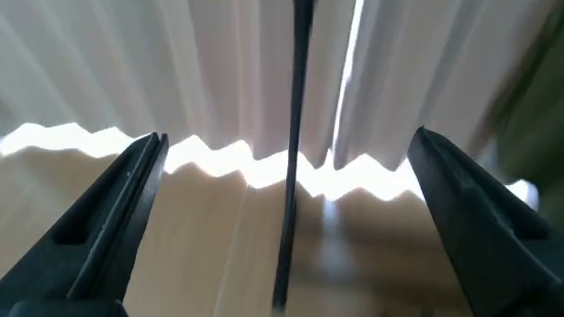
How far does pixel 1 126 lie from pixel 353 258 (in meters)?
1.435

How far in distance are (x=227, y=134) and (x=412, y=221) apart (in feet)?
2.060

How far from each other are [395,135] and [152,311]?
81.8 cm

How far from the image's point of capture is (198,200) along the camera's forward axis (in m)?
1.089

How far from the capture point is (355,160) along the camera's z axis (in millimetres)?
1019

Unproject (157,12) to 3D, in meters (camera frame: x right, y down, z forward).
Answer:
(-0.288, -0.339, 0.753)

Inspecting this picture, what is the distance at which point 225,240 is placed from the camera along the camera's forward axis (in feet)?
3.300

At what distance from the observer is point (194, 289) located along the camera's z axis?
0.926 meters

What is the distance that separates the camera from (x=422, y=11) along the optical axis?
2.117ft

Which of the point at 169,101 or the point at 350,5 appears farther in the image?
the point at 169,101

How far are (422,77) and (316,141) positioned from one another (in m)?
0.328

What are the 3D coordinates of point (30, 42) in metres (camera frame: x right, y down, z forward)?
(-0.719, -0.332, 0.903)

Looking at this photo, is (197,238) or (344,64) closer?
(344,64)

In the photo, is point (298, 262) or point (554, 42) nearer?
point (554, 42)

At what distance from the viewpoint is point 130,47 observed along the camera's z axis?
845 millimetres

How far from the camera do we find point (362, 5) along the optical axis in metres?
0.645

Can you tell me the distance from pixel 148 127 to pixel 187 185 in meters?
0.237

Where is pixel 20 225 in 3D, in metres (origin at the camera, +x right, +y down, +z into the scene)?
(-0.893, 0.230, 1.082)

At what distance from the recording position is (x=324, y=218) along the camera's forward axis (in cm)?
104.3

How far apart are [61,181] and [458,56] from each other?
1306mm

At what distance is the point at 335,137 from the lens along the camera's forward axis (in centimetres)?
94.7
